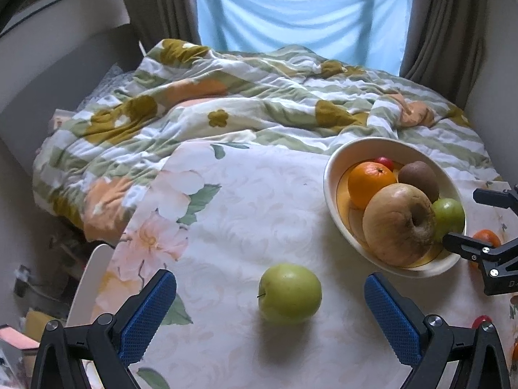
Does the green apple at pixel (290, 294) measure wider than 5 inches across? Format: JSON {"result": false}
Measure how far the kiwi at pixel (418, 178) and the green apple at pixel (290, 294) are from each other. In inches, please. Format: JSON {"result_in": 8.0}
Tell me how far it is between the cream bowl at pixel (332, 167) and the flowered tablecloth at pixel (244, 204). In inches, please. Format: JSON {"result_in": 4.4}
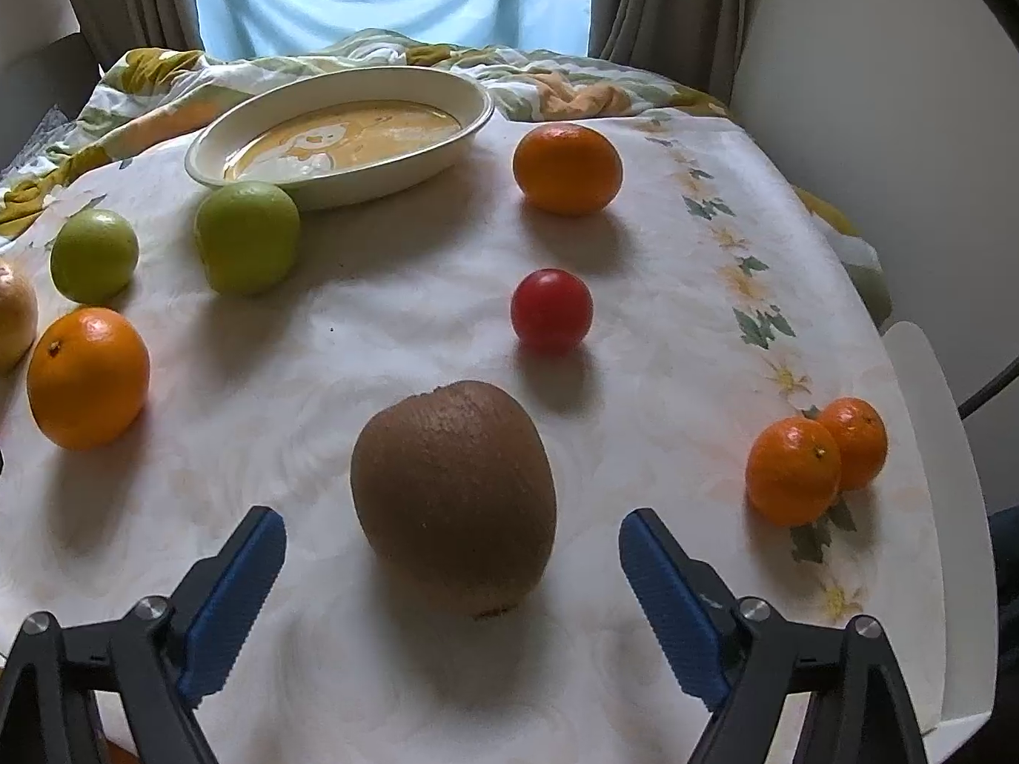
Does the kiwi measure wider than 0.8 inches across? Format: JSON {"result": true}
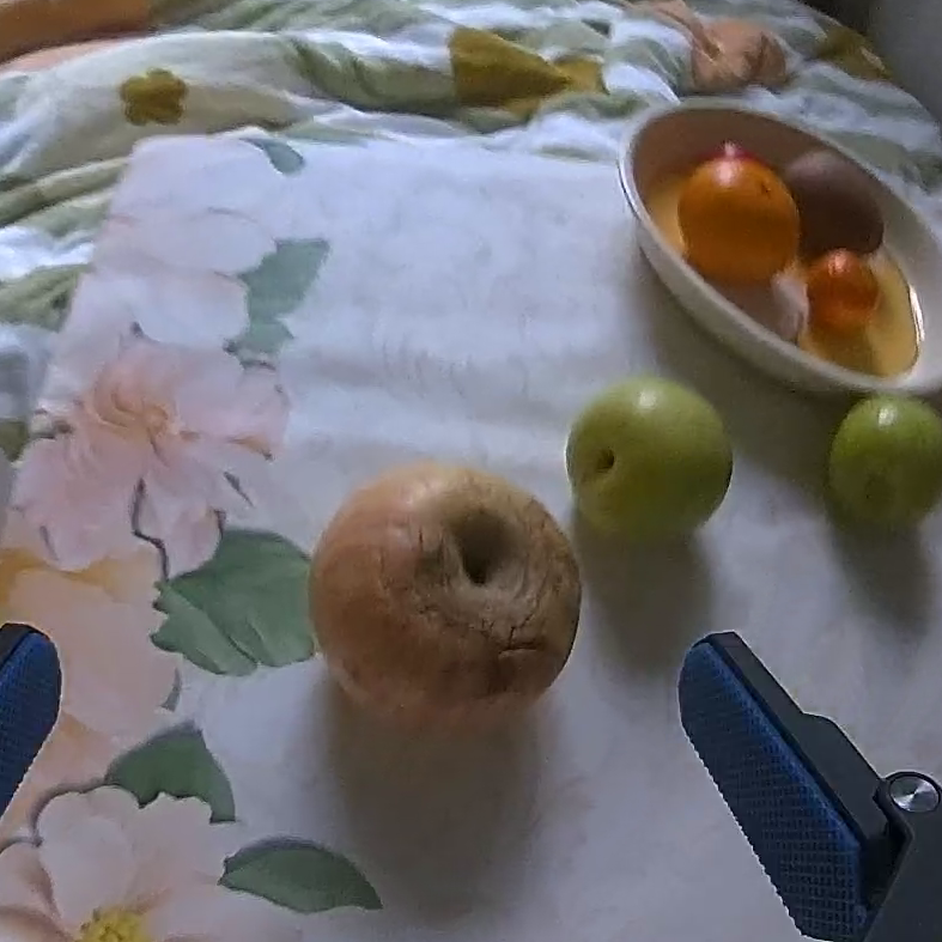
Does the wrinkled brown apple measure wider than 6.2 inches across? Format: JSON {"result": false}
